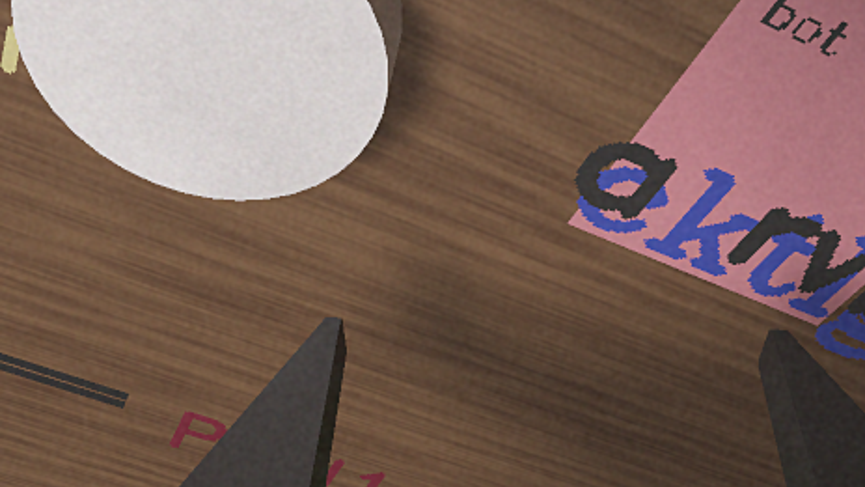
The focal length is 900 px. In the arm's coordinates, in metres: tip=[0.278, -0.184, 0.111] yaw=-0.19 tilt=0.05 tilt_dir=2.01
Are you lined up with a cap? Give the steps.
Cap: at (211, 19)
Spot straight below the gripper: (551, 205)
Error right in the picture ≈ -0.046 m
Error up in the picture ≈ 0.043 m
Picture right, in the arm's axes = (cos(yaw), sin(yaw)) = (cos(-0.19), sin(-0.19)) = (0.982, -0.189)
Picture up, in the arm's axes = (-sin(yaw), cos(yaw)) = (0.189, 0.982)
Move = error right · picture right + error up · picture up = -0.046 · (0.982, -0.189) + 0.043 · (0.189, 0.982) = (-0.037, 0.051) m
Goal = tip + move = (0.278, -0.184) + (-0.037, 0.051) = (0.241, -0.133) m
Length of the move = √((-0.037)² + 0.051²) = 0.063 m
Lined up (within 0.02 m)? 0.063 ≥ 0.02, so no
